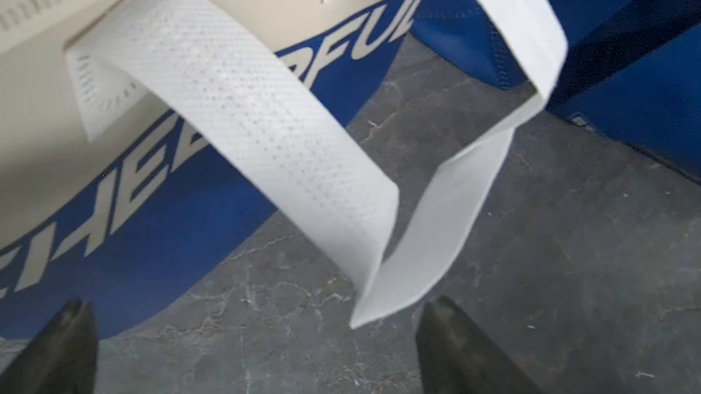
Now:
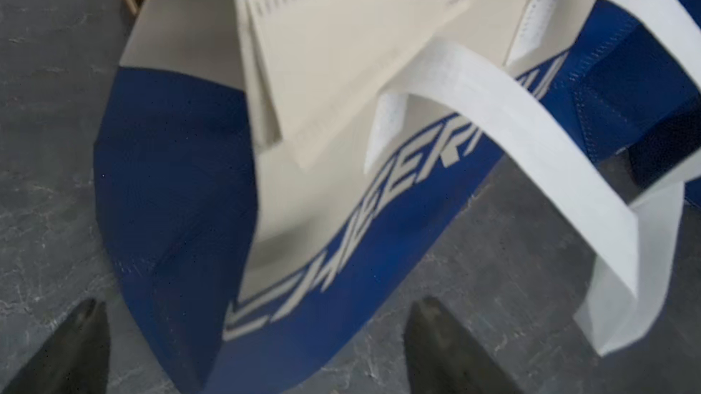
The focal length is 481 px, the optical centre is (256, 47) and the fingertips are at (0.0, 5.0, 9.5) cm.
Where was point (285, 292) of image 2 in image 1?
[5, 267]
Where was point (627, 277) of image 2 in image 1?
[367, 249]
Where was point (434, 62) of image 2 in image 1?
[140, 11]
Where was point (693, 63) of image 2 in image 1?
[508, 8]
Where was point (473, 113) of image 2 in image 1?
[156, 80]
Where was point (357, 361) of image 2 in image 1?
[234, 288]
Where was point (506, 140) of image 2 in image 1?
[201, 113]
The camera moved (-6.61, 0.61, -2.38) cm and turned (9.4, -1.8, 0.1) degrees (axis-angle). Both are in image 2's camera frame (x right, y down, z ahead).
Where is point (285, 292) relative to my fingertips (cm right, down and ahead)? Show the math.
In image 1: (5, 267)
Lens distortion: small
With the camera's turn undone = (5, 267) rotated by (-9.4, 1.8, -0.1) degrees = (2, 367)
Shift in x = 2 − 285 = -283 px
Pixels from centre = 2 − 256 = -254 px
Depth = (focal length × move right − pixels from centre × move ahead) / shift = (481 × (-6.61) − (-254) × (-2.38)) / (-283) = (-3179.41 − 604.52) / (-283) = -3783.93 / (-283) = 13.4 cm
Right of the camera ≈ 0.8 cm
Down from the camera ≈ 6.4 cm
Offset = (right, down, depth) − fingertips = (0.8, 6.4, 13.4) − (0.0, 5.0, 9.5) = (0.8, 1.4, 3.9) cm
Between the fingers? no
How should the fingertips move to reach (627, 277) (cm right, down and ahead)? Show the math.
In image 1: (367, 249)
Lens distortion: small
With the camera's turn undone = (367, 249) rotated by (-9.4, 1.8, -0.1) degrees = (394, 352)
Shift in x = 394 − 627 = -233 px
Pixels from centre = 394 − 256 = 138 px
Depth = (focal length × move right − pixels from centre × move ahead) / shift = (481 × (-6.61) − 138 × (-2.38)) / (-233) = (-3179.41 − (-328.44)) / (-233) = -2850.97 / (-233) = 12.2 cm
Right of the camera ≈ 9.5 cm
Down from the camera ≈ 5.5 cm
Offset = (right, down, depth) − fingertips = (9.5, 5.5, 12.2) − (0.0, 5.0, 9.5) = (9.5, 0.5, 2.7) cm
Between the fingers? no
